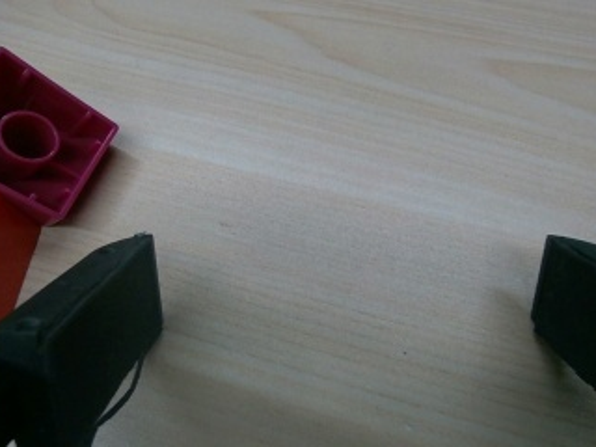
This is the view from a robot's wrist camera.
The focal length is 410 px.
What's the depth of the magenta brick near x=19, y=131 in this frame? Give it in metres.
0.105

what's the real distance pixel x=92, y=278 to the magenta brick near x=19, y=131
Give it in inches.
2.5

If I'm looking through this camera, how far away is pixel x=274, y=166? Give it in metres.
0.120

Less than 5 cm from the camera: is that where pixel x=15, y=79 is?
no

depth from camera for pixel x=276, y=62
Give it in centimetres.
14.1

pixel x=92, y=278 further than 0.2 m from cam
no

